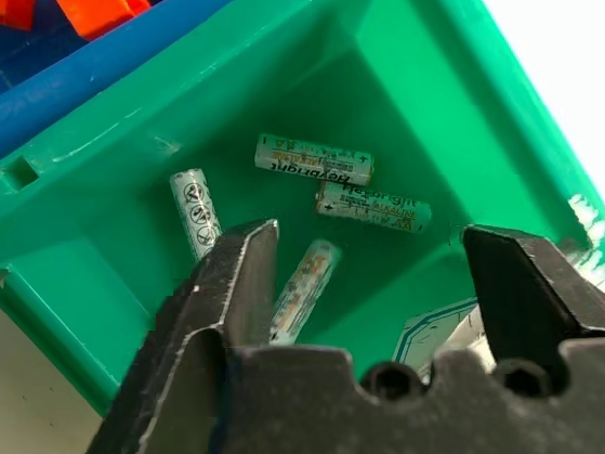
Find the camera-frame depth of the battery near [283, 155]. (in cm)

16.7 centimeters

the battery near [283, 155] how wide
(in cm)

1.2 centimeters

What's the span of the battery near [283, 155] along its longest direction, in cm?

4.6 centimeters

